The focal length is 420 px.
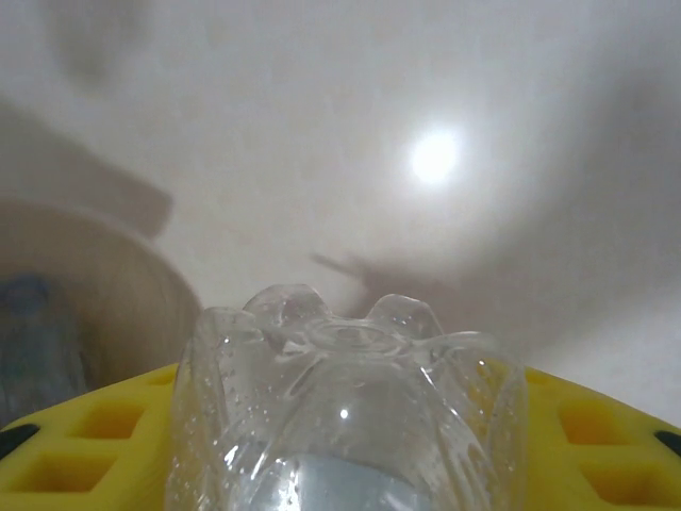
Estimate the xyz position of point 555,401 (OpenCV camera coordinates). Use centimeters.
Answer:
(3.8, 2.6, 7.3)

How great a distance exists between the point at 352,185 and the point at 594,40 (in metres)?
0.26

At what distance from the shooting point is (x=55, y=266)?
0.36 metres

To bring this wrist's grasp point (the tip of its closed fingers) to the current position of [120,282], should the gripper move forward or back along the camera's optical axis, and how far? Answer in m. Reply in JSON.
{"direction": "forward", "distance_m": 0.273}

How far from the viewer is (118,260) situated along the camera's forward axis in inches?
14.31

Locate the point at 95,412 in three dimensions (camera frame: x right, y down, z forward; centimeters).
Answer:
(-4.3, 2.8, 7.2)

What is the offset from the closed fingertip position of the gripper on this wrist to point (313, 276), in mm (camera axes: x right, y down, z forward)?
(-31, -4, 390)

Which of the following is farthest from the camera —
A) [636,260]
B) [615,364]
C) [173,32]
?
[615,364]

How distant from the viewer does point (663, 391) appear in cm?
60.0

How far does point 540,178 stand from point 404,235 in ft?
0.50

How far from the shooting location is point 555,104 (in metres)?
0.40

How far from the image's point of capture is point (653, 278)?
0.51m

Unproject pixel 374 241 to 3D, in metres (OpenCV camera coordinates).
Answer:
(0.039, -0.014, 0.465)

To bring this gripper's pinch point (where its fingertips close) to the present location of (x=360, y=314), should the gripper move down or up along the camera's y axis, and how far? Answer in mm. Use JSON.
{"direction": "down", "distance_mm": 45}

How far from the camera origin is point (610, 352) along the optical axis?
0.56 metres

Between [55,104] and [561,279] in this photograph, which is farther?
[561,279]

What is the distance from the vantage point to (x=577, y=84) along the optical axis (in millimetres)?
393

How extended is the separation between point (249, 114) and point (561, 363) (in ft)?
1.67

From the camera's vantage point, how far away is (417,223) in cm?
45.7

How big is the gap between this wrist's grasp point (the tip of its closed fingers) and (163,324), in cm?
29.3

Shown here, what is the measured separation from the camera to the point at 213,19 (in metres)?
0.36

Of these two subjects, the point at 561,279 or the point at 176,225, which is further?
the point at 561,279

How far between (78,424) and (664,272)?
0.61 m

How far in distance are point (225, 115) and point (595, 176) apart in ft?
1.27

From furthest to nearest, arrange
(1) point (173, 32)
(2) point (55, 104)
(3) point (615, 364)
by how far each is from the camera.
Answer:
(3) point (615, 364) → (2) point (55, 104) → (1) point (173, 32)

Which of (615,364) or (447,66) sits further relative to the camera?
(615,364)

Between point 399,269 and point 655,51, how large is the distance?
12.63 inches
